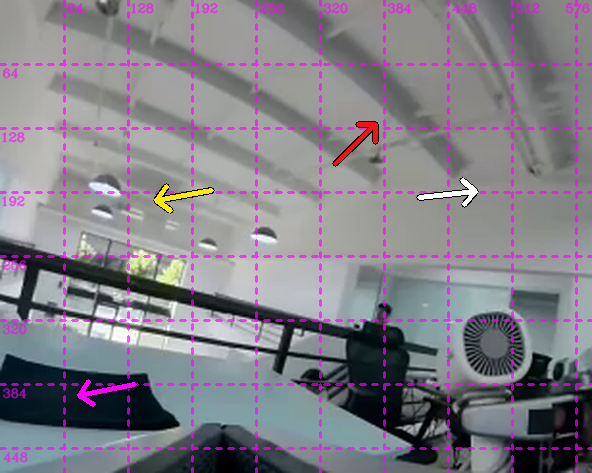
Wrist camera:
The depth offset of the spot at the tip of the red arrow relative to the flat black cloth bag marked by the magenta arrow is 12.5 ft.
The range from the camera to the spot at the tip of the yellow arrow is 20.0 ft.
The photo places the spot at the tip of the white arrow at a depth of 15.4 ft.
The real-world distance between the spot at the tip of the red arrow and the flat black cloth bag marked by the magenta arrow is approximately 14.9 ft.
